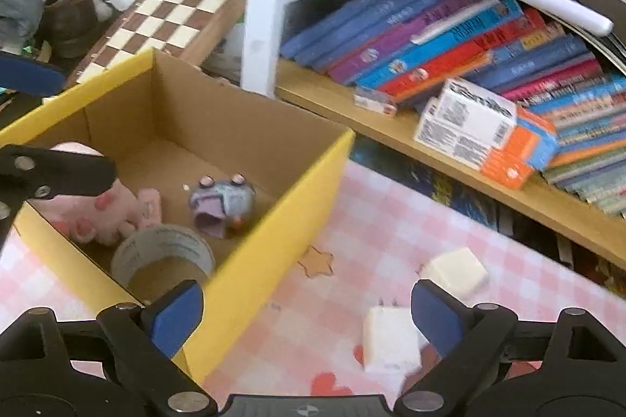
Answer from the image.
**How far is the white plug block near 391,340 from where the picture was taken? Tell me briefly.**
The depth is 11.6 inches.

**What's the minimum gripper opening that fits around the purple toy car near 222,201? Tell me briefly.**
About 2.4 inches, judging by the image.

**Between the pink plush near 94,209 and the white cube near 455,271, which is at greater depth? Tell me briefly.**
The white cube, by depth.

